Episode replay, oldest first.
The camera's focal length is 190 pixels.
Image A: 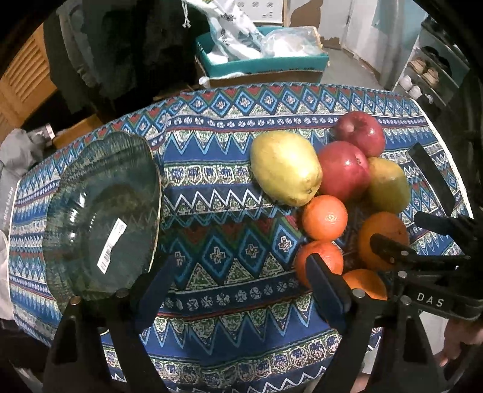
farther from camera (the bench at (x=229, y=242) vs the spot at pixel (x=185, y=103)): spot at pixel (x=185, y=103)
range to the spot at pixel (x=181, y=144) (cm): 20.1
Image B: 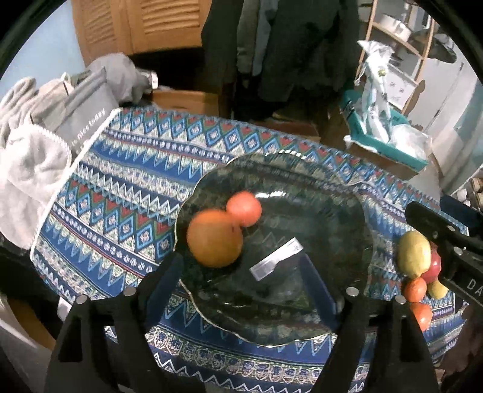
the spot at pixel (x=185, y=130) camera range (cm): 31.4
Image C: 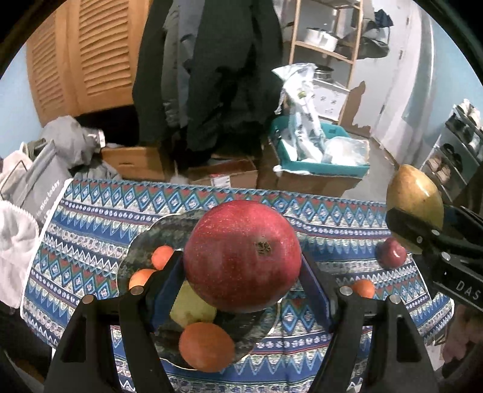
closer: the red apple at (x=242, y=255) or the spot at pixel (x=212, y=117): red apple at (x=242, y=255)
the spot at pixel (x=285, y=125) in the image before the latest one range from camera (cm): 68.1
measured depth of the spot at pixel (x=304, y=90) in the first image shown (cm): 25.1
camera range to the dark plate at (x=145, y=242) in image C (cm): 27.3
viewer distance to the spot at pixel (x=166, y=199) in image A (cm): 17.5
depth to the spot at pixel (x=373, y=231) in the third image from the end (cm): 14.7
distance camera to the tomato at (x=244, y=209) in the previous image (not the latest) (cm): 22.5
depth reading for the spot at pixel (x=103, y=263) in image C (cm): 26.7
